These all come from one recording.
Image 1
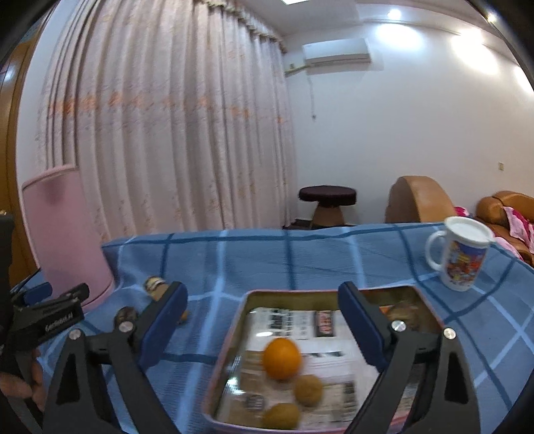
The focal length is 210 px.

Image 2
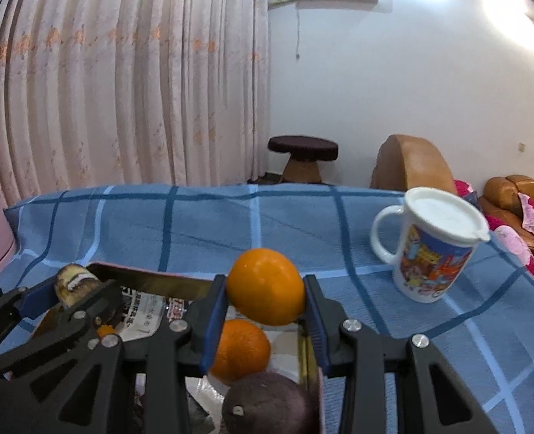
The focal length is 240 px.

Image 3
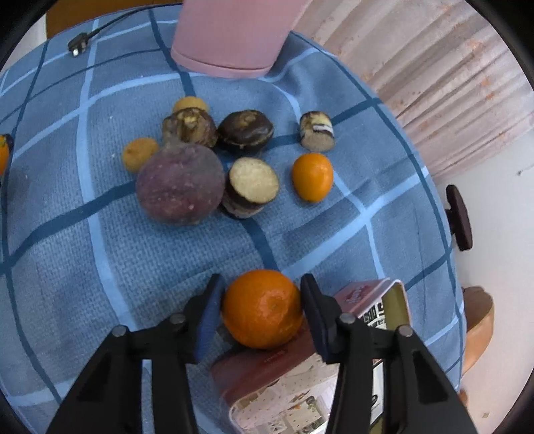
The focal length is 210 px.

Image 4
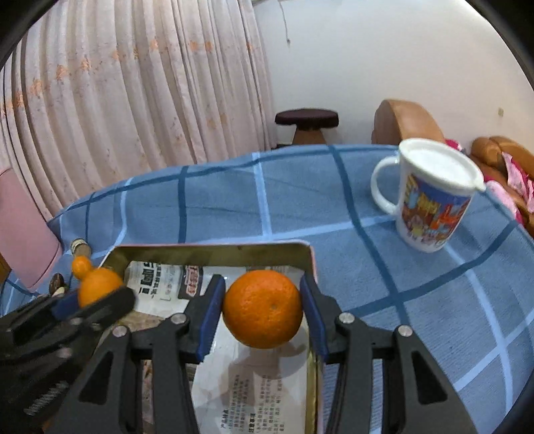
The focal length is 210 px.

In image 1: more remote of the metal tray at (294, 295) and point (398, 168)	Point (398, 168).
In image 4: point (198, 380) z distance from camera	0.11 metres.
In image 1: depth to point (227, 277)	0.30 metres.
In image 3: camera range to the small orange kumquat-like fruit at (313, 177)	0.15 metres.
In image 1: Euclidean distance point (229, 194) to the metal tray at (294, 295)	1.38 metres.
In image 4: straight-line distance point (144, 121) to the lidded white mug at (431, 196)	1.34 metres.
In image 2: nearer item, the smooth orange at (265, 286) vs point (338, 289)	The smooth orange at (265, 286).
